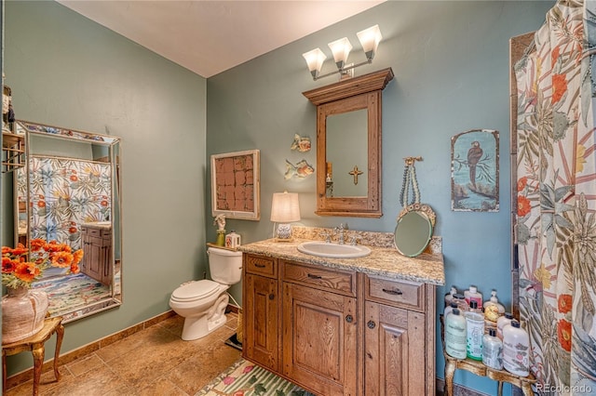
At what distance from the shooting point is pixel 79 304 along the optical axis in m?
2.02

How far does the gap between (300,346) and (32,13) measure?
9.62ft

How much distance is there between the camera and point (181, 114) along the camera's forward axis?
2721 millimetres

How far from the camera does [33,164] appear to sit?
1802 millimetres

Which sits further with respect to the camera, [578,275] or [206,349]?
[206,349]

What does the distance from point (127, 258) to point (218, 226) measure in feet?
2.93

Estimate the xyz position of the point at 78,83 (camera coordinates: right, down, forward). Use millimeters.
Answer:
(-1735, -910, 2020)

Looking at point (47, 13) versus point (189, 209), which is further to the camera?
point (189, 209)

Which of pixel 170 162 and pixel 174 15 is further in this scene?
pixel 170 162

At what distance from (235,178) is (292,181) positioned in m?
0.72

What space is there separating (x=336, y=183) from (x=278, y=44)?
142 centimetres

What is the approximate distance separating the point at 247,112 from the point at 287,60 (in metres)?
0.63

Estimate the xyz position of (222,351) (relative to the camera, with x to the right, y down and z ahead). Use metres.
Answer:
(-0.62, 1.26, 2.09)

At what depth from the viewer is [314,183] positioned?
2.20 m

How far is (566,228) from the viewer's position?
95 cm

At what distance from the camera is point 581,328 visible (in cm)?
84

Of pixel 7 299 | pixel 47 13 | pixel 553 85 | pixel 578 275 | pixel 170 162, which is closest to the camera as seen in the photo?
pixel 578 275

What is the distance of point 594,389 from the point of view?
2.63ft

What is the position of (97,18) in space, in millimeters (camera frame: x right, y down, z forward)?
(-1626, -1460, 2068)

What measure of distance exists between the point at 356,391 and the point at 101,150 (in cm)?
257

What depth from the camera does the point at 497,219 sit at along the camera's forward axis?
1.52 metres

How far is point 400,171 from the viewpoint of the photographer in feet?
5.95

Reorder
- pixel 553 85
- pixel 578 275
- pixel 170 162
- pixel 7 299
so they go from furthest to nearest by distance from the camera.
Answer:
pixel 170 162 > pixel 7 299 > pixel 553 85 > pixel 578 275
